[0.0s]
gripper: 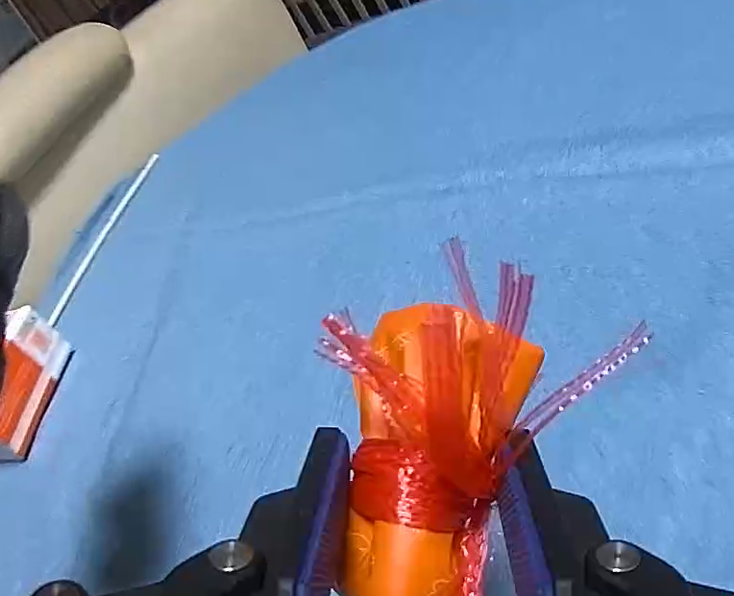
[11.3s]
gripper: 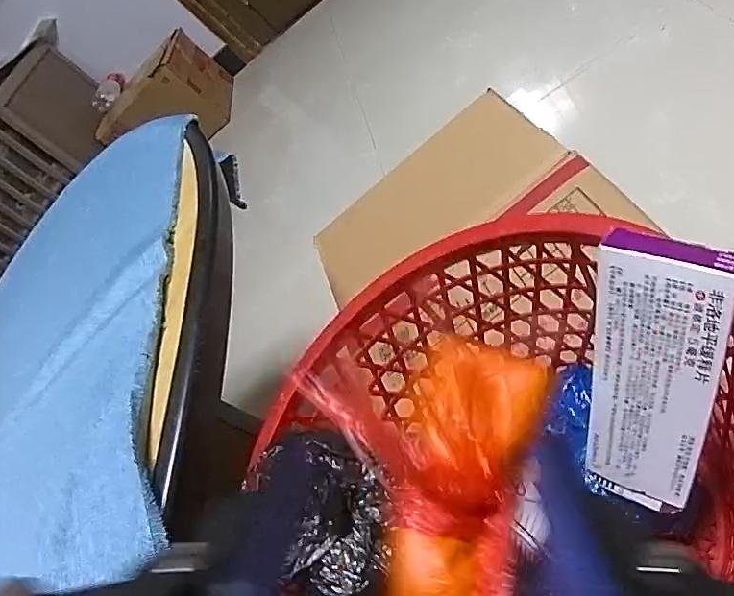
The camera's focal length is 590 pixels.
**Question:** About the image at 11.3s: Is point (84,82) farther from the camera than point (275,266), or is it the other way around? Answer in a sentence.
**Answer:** Point (84,82) lies farther out.

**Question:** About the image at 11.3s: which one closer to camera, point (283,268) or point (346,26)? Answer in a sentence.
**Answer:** Point (283,268) is nearer.

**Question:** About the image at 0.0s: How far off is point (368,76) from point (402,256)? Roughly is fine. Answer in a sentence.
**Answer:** My estimate is 34 cm.

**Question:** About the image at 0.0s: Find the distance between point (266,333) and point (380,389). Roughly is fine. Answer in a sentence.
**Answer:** It comes to 30 cm.

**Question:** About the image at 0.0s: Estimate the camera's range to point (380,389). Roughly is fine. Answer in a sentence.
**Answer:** The camera is 12 cm from point (380,389).

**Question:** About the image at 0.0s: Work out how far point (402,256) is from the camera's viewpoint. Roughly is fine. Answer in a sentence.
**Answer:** It's roughly 39 cm from the lens.

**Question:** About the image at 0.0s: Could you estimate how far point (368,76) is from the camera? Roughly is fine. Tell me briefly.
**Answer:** About 64 cm.

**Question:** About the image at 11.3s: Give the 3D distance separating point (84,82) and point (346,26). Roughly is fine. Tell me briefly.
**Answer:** Close to 123 cm.

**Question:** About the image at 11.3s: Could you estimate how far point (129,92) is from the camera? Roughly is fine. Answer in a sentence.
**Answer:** It's 223 cm away.

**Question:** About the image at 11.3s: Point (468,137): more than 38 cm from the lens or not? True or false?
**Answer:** True

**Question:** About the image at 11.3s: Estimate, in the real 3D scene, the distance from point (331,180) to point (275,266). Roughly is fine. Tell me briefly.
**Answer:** roughly 27 cm

